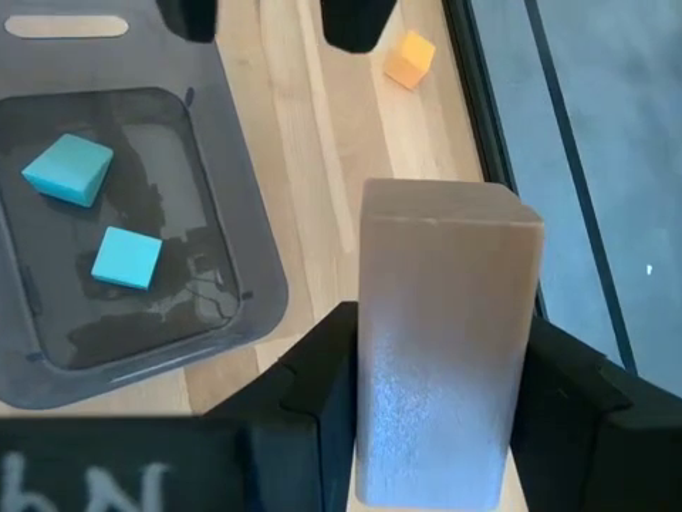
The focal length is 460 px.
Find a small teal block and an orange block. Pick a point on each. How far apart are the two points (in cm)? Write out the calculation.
Small teal block: at (66, 175), depth ~ 26.1 cm
Orange block: at (409, 59), depth ~ 39.8 cm
Difference in the image plane ~ 24.2 cm
Depth difference = 39.8 - 26.1 = 13.7 cm
Total distance = sqrt(difference in the image plane**2 + depth difference**2) = sqrt(24.2**2 + 13.7**2) = 27.8 cm
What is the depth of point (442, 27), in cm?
45.8
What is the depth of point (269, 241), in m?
0.327
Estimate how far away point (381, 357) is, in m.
0.083
